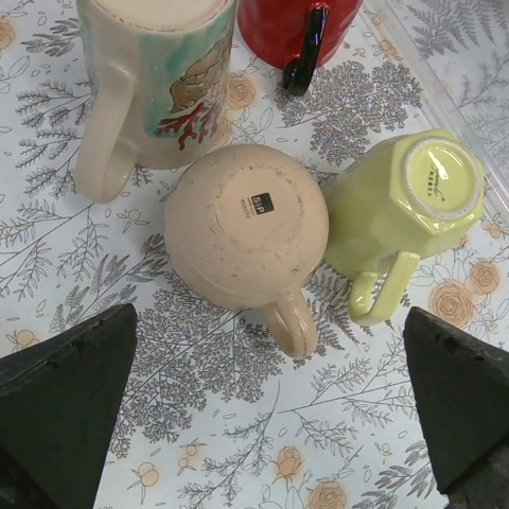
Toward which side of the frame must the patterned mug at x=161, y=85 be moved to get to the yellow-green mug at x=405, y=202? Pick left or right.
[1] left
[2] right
[2] right
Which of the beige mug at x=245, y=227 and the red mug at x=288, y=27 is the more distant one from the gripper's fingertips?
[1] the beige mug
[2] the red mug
[2] the red mug
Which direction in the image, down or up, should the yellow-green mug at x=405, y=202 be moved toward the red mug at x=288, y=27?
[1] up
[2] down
[1] up
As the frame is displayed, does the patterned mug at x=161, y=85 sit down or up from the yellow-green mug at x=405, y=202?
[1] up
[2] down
[1] up
